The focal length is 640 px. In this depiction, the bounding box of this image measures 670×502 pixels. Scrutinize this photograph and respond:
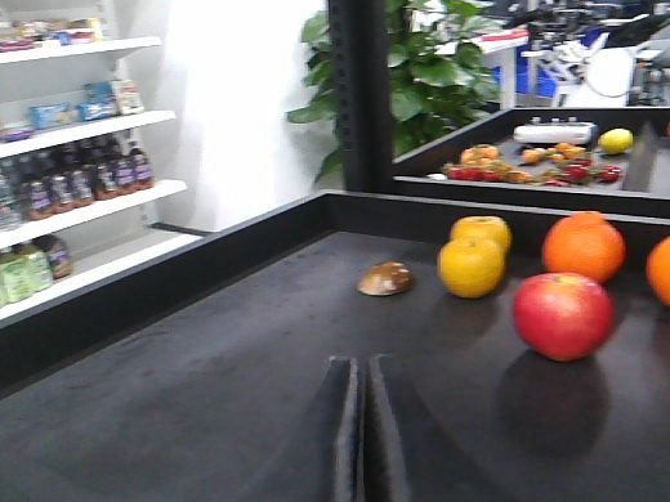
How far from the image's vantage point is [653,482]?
0.483 metres

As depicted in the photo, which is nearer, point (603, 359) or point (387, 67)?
point (603, 359)

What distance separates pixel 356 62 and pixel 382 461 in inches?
40.40

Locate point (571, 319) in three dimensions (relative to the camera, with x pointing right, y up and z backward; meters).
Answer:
(0.229, -0.067, -0.614)

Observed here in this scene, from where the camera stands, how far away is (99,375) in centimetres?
71.3

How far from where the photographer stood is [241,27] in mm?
2516

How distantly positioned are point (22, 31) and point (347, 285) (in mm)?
2020

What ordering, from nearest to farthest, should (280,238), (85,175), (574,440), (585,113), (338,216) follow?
(574,440) < (280,238) < (338,216) < (585,113) < (85,175)

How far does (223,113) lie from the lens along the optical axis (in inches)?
107.72

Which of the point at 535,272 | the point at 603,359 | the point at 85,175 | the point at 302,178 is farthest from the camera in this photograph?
the point at 302,178

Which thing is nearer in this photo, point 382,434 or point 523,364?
point 382,434

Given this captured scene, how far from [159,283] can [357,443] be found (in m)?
0.813

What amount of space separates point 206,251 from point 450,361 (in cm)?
41.7

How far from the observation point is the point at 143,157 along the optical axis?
2.646 metres

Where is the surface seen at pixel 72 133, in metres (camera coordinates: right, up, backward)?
(-0.980, 0.442, -2.440)

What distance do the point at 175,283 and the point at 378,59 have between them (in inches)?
19.56

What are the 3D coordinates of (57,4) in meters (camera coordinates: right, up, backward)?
(-1.102, 0.983, -2.594)

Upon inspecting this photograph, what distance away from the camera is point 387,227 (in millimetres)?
1070

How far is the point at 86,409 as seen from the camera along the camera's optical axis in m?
0.657

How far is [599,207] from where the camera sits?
0.946 meters

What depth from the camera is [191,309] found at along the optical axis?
2.889 ft

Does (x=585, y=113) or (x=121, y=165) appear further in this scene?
(x=121, y=165)

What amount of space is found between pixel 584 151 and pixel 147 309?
3.371 ft
